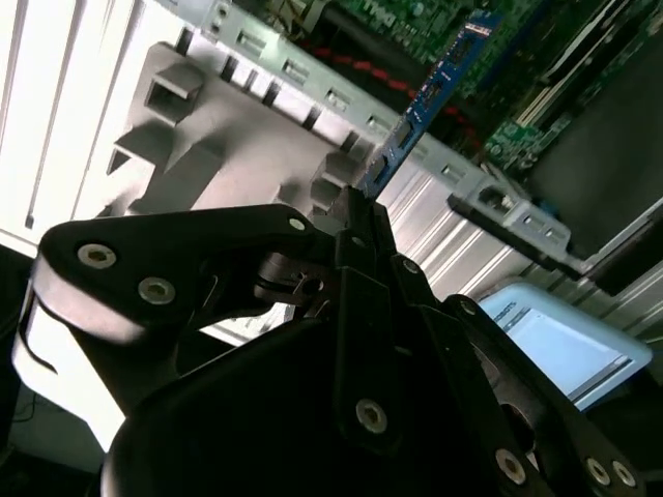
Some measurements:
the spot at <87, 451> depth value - 1982 millimetres
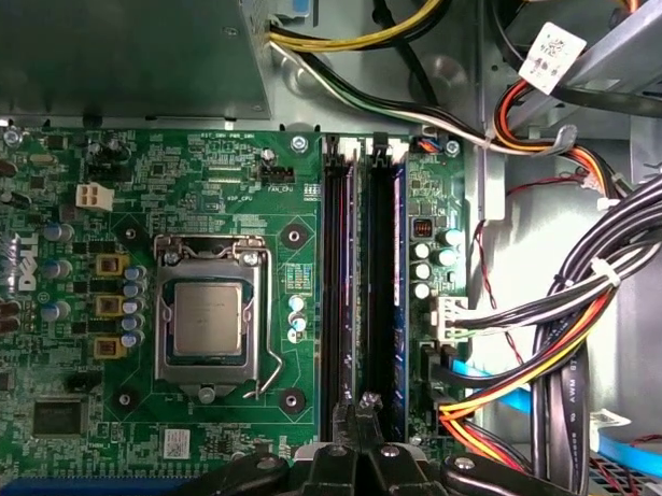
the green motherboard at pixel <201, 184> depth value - 199 millimetres
